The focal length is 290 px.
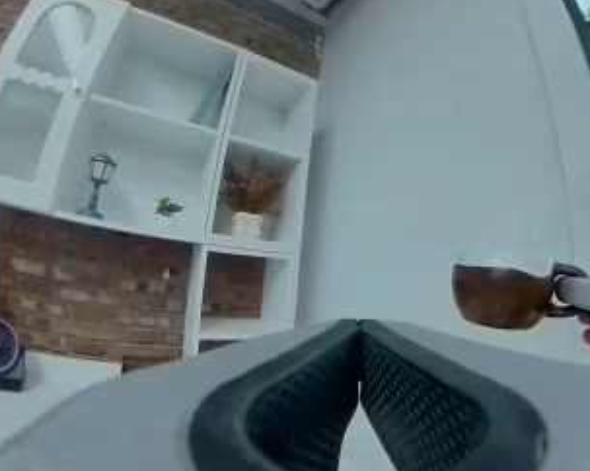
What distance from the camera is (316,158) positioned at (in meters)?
1.339

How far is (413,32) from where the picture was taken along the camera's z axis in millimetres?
860

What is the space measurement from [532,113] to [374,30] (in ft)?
2.959

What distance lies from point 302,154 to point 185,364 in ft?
3.187

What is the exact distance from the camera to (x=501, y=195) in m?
0.565

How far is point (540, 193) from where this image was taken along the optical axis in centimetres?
48.0

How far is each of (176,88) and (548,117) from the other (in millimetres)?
1217

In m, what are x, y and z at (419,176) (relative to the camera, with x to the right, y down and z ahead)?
(0.365, -0.169, 0.798)

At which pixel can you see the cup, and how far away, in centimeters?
[505,294], 24.0 centimeters

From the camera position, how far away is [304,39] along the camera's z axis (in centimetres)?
143.3

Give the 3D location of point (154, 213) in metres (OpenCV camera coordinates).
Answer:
(-0.489, -0.066, 1.013)

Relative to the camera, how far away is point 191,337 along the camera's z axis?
2.870 feet

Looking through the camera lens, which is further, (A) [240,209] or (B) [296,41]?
(B) [296,41]

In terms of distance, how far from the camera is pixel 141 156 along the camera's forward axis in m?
0.992

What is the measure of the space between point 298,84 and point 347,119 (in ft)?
0.865

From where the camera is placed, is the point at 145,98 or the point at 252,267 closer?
the point at 145,98

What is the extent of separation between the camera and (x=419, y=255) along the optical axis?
779 mm

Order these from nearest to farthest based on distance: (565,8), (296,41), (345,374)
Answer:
(345,374), (565,8), (296,41)
